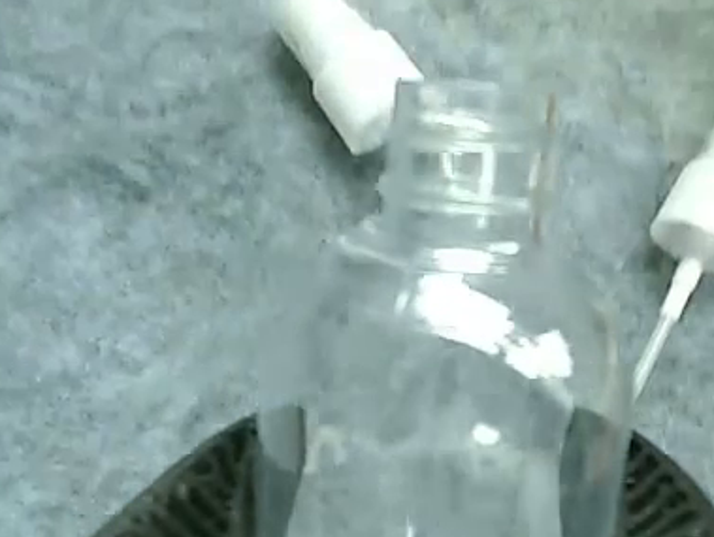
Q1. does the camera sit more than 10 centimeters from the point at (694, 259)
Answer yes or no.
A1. Yes.

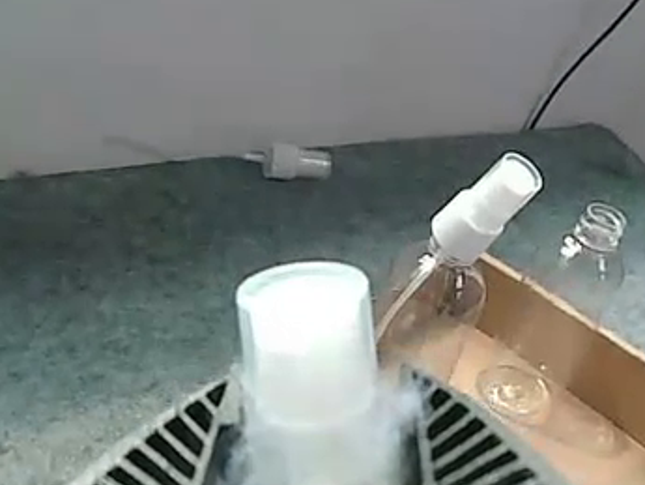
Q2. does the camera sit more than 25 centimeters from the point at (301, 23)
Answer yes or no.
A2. Yes.

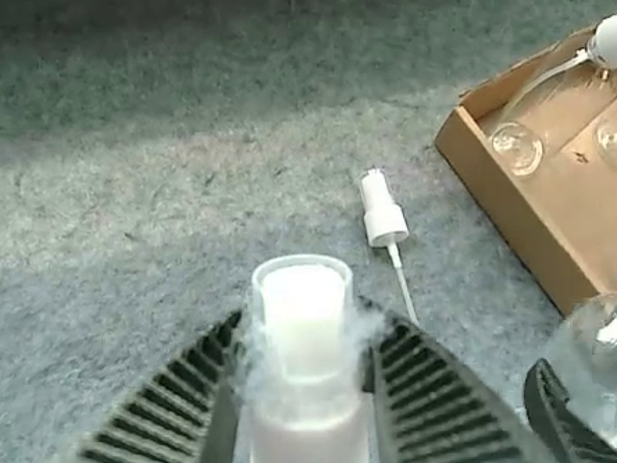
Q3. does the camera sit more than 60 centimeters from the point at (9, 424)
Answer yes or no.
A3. No.

